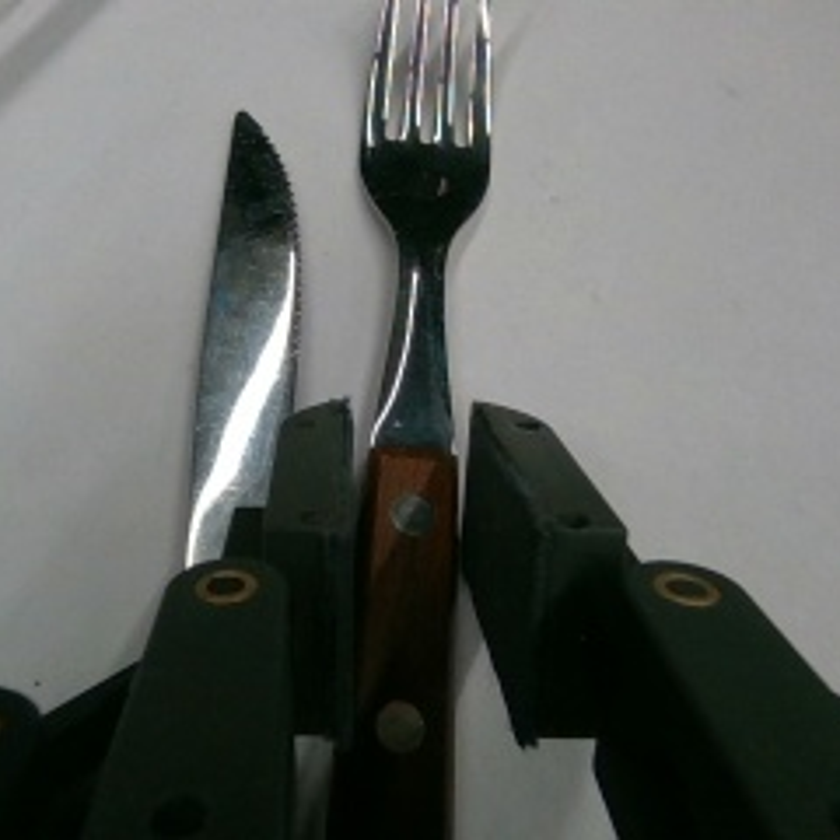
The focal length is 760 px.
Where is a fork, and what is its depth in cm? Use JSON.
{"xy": [425, 173], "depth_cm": 13.8}
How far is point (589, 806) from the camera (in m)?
0.10
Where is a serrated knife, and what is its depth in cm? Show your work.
Location: (246, 330)
Opposite edges: (205, 336), (295, 346)
Size in pixels = √((295 - 205)² + (346 - 336)²) = 91 px
Real size ≈ 1.5 cm
Distance = focal length × real size / size in pixels = 760 × 1.5 / 91 = 12.5 cm
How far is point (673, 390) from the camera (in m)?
0.12
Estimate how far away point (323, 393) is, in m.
0.12
